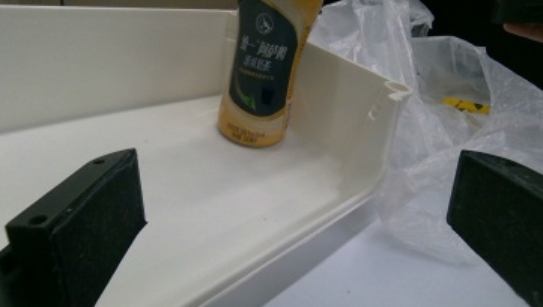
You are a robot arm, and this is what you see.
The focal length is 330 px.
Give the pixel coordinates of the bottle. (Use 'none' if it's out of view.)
[266, 50]
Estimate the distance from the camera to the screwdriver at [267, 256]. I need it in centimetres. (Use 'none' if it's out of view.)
none
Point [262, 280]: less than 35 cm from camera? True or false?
True
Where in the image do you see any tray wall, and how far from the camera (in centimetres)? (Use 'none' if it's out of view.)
[364, 127], 23.7 cm
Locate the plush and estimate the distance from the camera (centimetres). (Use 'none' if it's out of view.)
none
